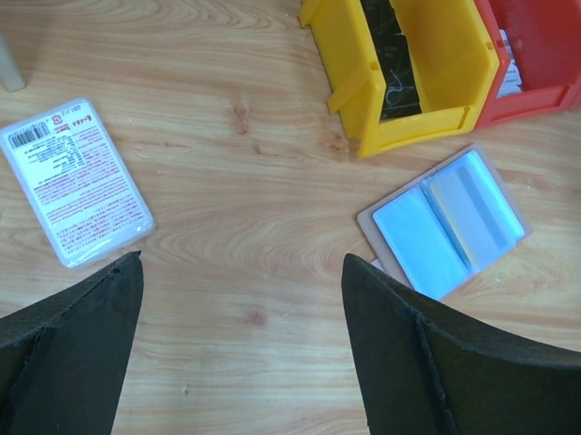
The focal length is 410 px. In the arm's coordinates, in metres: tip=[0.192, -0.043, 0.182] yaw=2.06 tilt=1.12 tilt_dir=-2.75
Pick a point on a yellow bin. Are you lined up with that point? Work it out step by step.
Yellow bin: at (453, 53)
Where the gripper would land if it went straight down: (195, 283)
Gap right in the image: about 0.215 m
Gap up in the image: about 0.202 m
Image right, in the arm's axes = (cos(yaw), sin(yaw)) = (cos(2.06), sin(2.06)) = (-0.470, 0.883)
Image up, in the arm's axes = (-sin(yaw), cos(yaw)) = (-0.883, -0.470)
Move = gap right * image right + gap up * image up = 0.215 * (-0.470, 0.883) + 0.202 * (-0.883, -0.470) = (-0.279, 0.095) m
Target = tip + move = (0.192, -0.043) + (-0.279, 0.095) = (-0.087, 0.052) m
Length of the move = sqrt((-0.279)^2 + 0.095^2) = 0.295 m
Lined up (within 0.02 m)? 0.295 >= 0.02, so no
